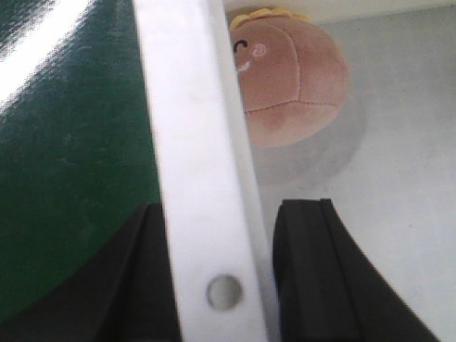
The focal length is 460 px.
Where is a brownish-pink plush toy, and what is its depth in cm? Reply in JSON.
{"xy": [292, 66], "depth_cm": 23.4}
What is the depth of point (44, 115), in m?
0.30
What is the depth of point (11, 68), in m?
0.31
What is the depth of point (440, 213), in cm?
30.8
